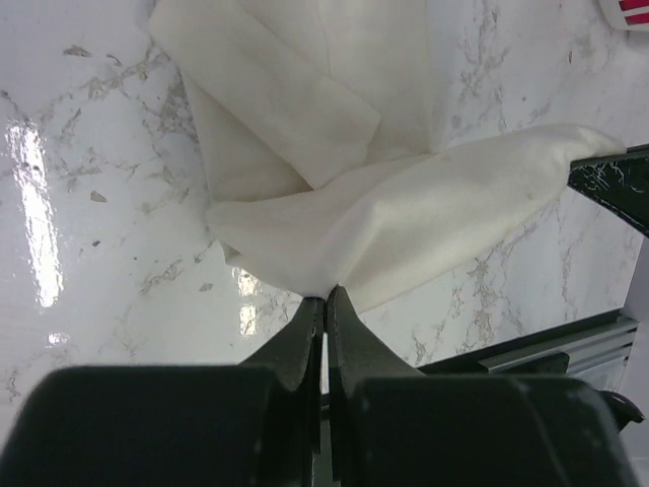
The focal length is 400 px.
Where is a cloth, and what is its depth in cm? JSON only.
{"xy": [309, 91], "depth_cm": 31.0}
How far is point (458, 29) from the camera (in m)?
0.364
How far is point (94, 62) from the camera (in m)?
0.249
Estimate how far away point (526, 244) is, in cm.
50.0
